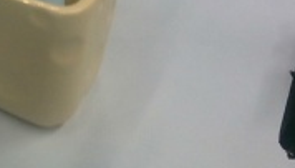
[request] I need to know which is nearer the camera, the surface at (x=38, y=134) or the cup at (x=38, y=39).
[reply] The cup at (x=38, y=39)
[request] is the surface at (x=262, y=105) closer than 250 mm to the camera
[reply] No
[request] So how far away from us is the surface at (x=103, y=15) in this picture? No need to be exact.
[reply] Approximately 217 mm
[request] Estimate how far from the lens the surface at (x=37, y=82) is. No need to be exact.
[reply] Approximately 209 mm
